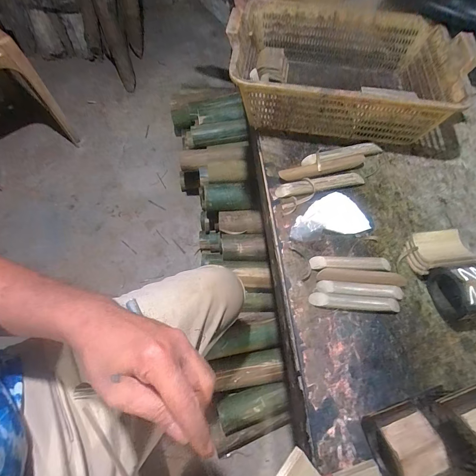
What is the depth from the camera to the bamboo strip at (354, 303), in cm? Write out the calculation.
Edges: (307, 299), (399, 306)
Actual size across the line of sight ≈ 12.5 cm
Size in the image = √((399 - 307)² + (306 - 299)²) = 92 px
Focal length ≈ 290 px
Depth = focal length · actual size / size in the image = 290 · 12.5 / 92 = 39.4 cm
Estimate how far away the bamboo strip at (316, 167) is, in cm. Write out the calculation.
Edges: (279, 177), (364, 160)
Actual size across the line of sight ≈ 15.0 cm
Size in the image = √((364 - 279)² + (177 - 160)²) = 87 px
Depth = focal length · actual size / size in the image = 290 · 15.0 / 87 = 50.0 cm
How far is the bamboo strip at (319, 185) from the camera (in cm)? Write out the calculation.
Edges: (274, 193), (361, 176)
Actual size across the line of sight ≈ 14.9 cm
Size in the image = √((361 - 274)² + (193 - 176)²) = 89 px
Depth = focal length · actual size / size in the image = 290 · 14.9 / 89 = 48.6 cm
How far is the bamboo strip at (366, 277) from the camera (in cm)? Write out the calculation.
Edges: (317, 273), (405, 280)
Actual size across the line of sight ≈ 12.4 cm
Size in the image = √((405 - 317)² + (280 - 273)²) = 88 px
Depth = focal length · actual size / size in the image = 290 · 12.4 / 88 = 40.9 cm
